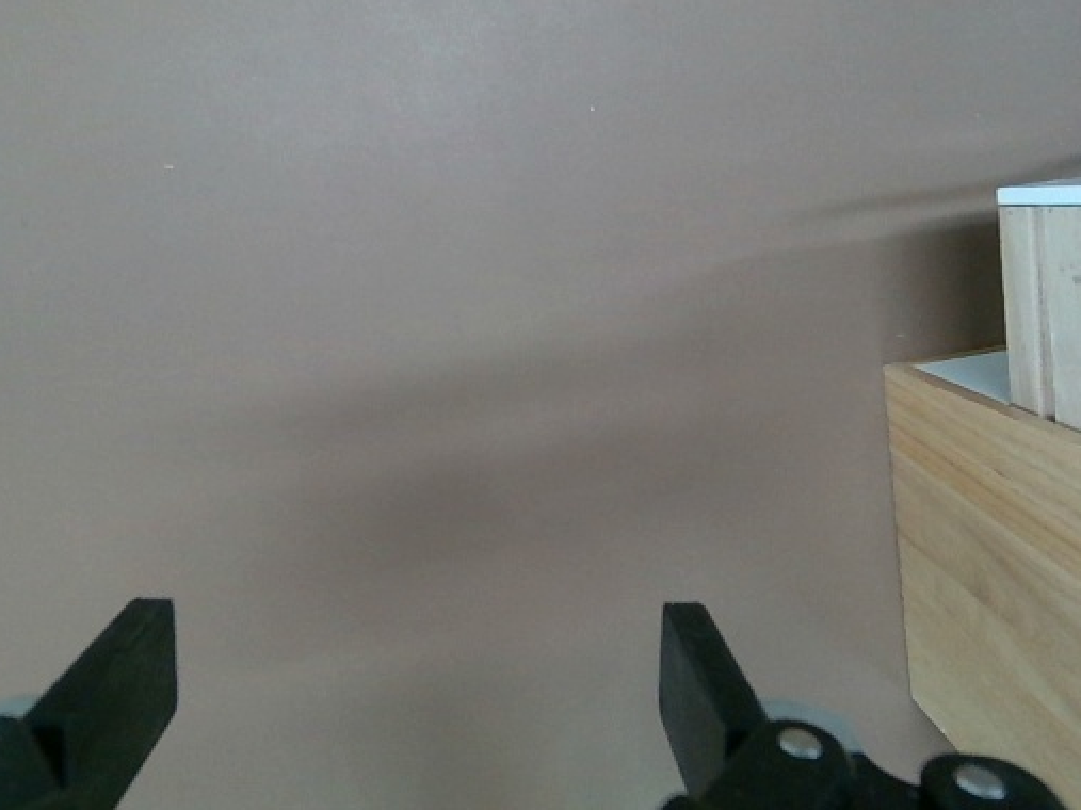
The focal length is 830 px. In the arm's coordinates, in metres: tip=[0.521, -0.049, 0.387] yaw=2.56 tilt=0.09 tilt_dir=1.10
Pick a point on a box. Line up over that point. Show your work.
Box: at (1024, 512)
Where the gripper would land: (452, 295)
Error right in the picture ~ 0.312 m
Error up in the picture ~ -0.104 m
Picture right, in the arm's axes = (cos(yaw), sin(yaw)) = (cos(2.56), sin(2.56)) = (-0.836, 0.549)
Picture up, in the arm's axes = (-sin(yaw), cos(yaw)) = (-0.549, -0.836)
Move = error right * picture right + error up * picture up = 0.312 * (-0.836, 0.549) + (-0.104) * (-0.549, -0.836) = (-0.204, 0.258) m
Target = tip + move = (0.521, -0.049) + (-0.204, 0.258) = (0.317, 0.209) m
Distance to move = sqrt((-0.204)**2 + 0.258**2) = 0.329 m
Lined up before moving (within 0.02 m)? 0.329 >= 0.02, so no
